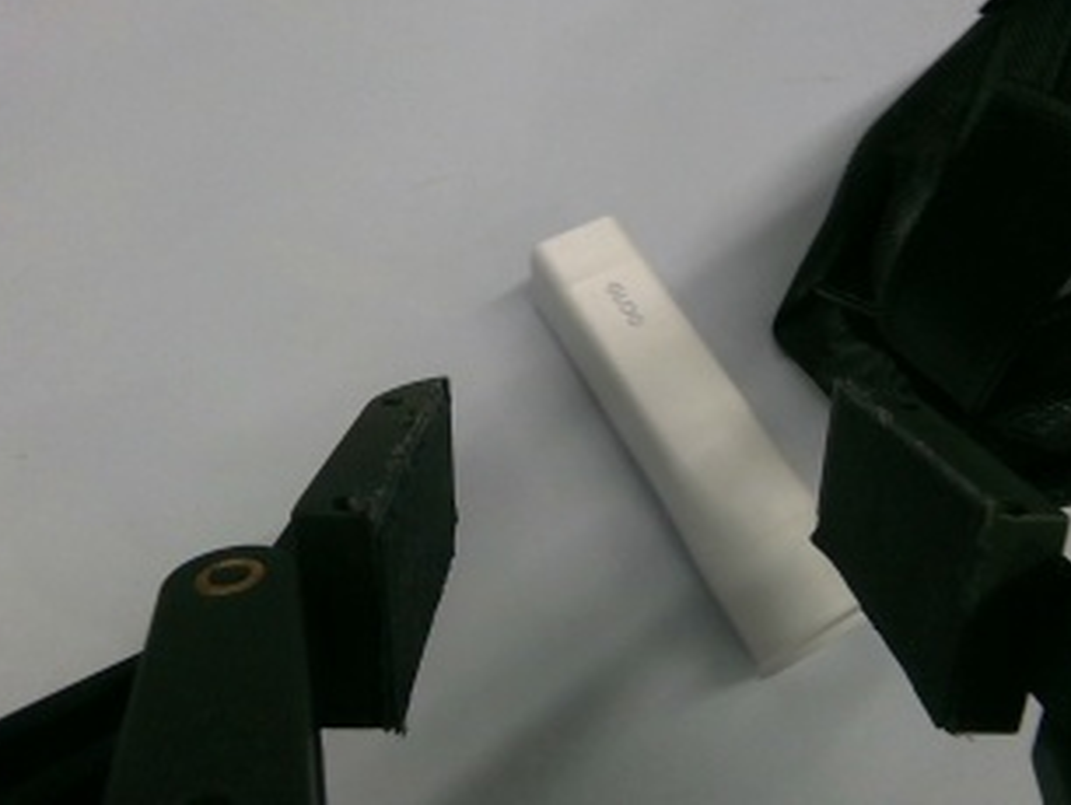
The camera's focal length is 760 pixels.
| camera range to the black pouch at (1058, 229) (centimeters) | 9.2 |
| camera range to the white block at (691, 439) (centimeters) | 13.3 |
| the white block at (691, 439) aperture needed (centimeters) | 2.3 |
